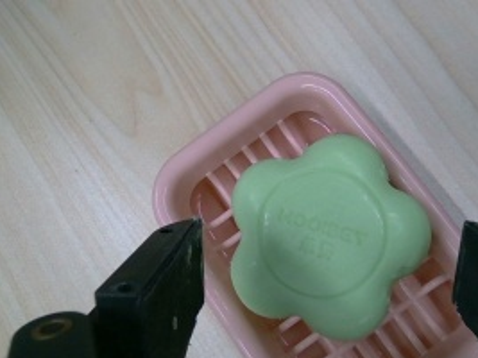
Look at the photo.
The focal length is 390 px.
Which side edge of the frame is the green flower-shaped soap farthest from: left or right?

Left

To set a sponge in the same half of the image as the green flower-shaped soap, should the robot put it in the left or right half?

Right

